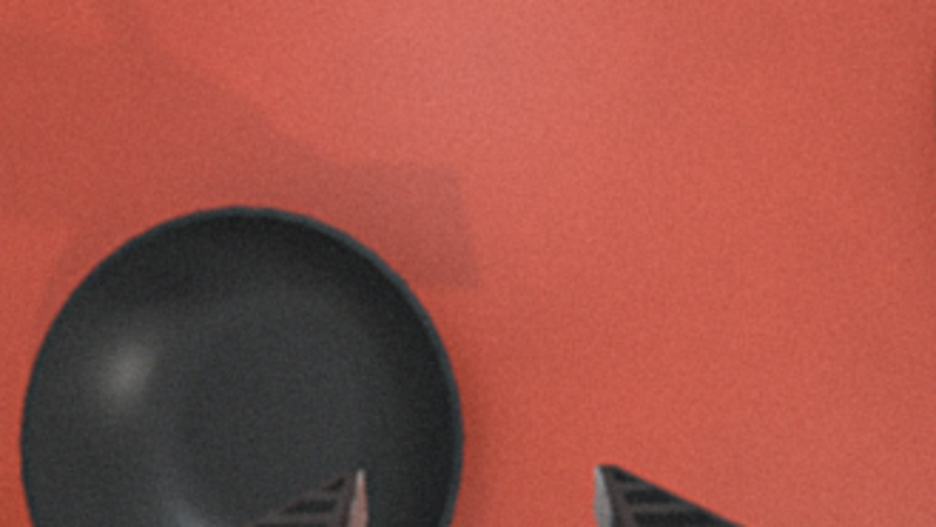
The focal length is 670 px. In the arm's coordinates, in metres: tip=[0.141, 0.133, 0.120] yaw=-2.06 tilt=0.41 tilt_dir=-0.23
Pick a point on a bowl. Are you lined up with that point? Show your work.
Bowl: pixel (237, 405)
Going straight down, the gripper lands at: (505, 414)
Offset right in the image ≈ -0.099 m
Offset up in the image ≈ 0.005 m
Image right, in the arm's axes = (cos(yaw), sin(yaw)) = (cos(-2.06), sin(-2.06)) = (-0.470, -0.883)
Image up, in the arm's axes = (-sin(yaw), cos(yaw)) = (0.883, -0.470)
Move = offset right * image right + offset up * image up = -0.099 * (-0.470, -0.883) + 0.005 * (0.883, -0.470) = (0.051, 0.085) m
Goal = tip + move = (0.141, 0.133) + (0.051, 0.085) = (0.192, 0.218) m
Length of the move = sqrt(0.051^2 + 0.085^2) = 0.099 m
Lined up (within 0.02 m)? 0.099 >= 0.02, so no
